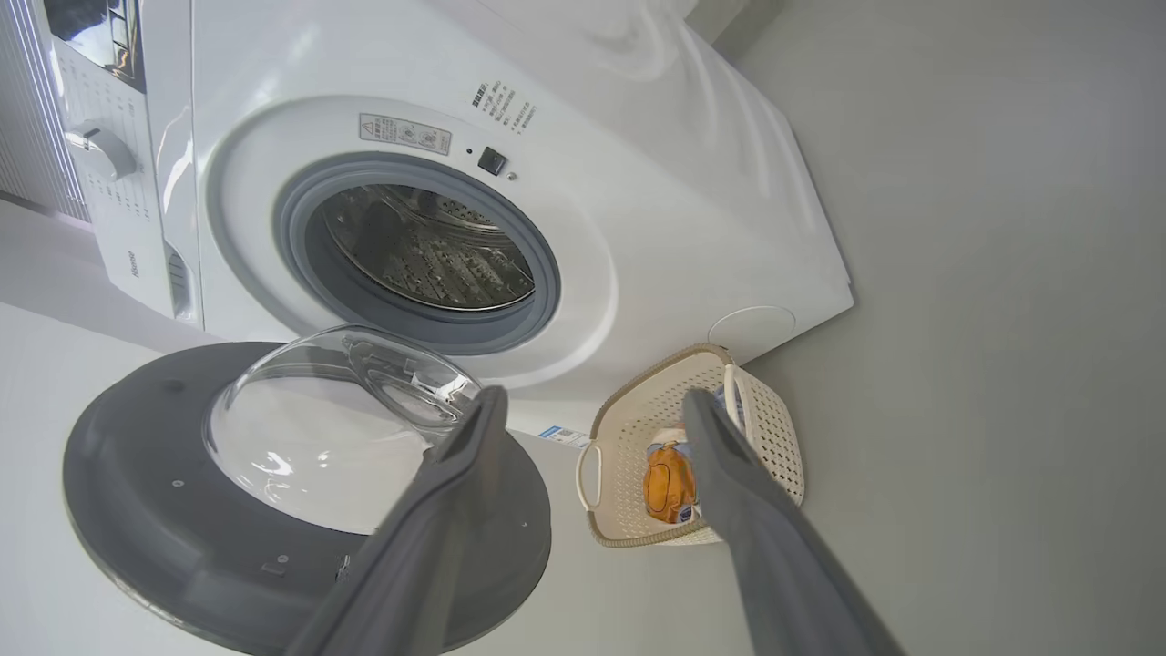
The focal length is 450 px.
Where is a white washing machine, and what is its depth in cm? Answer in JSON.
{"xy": [492, 176], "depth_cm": 44.1}
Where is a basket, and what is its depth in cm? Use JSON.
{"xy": [641, 411], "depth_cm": 73.2}
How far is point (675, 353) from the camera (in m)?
0.625
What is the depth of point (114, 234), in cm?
52.4
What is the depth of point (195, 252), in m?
0.531
